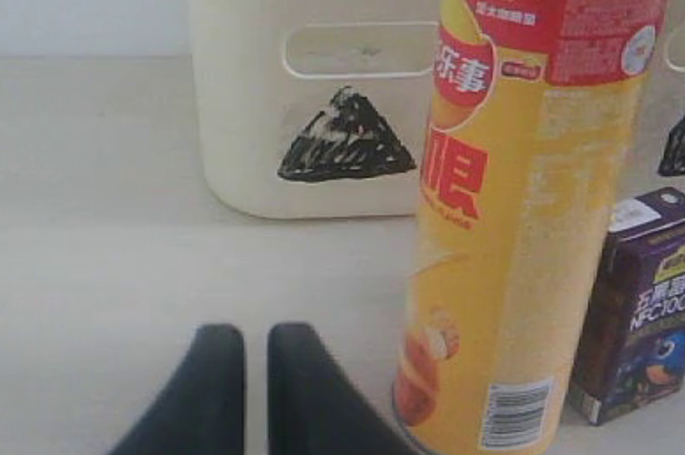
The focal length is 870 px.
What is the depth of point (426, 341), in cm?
31.8
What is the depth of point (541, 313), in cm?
29.1
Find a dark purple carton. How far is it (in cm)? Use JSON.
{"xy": [664, 242], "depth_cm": 30.7}
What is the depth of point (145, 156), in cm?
55.1
